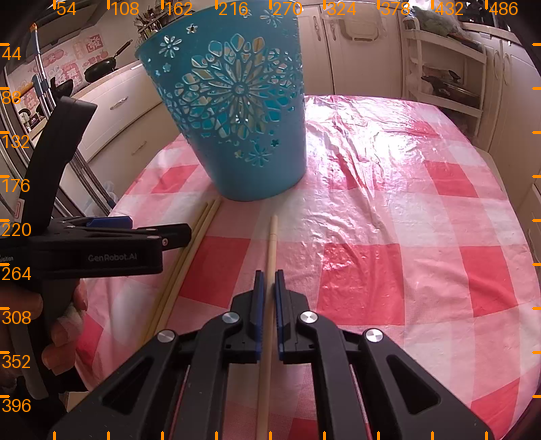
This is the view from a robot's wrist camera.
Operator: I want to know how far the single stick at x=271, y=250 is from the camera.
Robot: 14.6cm
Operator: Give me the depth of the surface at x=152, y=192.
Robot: 24.1cm
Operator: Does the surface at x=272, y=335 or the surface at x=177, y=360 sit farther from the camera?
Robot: The surface at x=272, y=335
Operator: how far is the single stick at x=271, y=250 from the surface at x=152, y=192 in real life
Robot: 19.2cm
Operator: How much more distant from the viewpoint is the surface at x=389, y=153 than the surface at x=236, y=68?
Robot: 9.6cm
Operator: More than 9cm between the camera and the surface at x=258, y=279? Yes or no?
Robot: Yes
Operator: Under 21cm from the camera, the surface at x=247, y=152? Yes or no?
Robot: Yes
